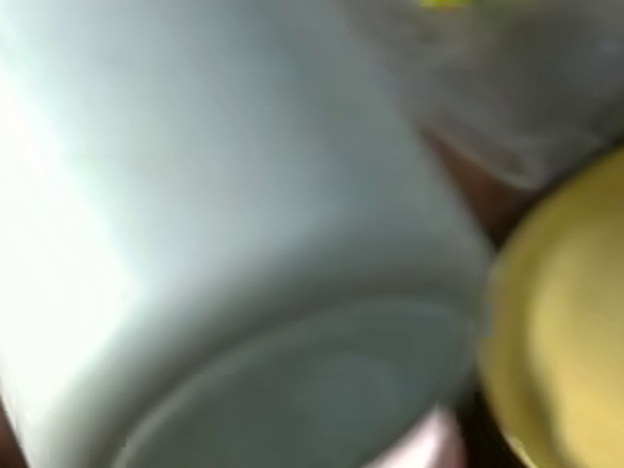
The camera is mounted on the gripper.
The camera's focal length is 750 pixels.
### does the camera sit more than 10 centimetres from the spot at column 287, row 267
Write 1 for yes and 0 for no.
0

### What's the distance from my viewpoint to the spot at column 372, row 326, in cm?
8.9 centimetres.

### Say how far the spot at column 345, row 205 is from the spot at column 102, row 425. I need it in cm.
3.6 centimetres.

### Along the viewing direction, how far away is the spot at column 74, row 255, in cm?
8.0 centimetres.

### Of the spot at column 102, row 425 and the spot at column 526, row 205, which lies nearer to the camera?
The spot at column 102, row 425.

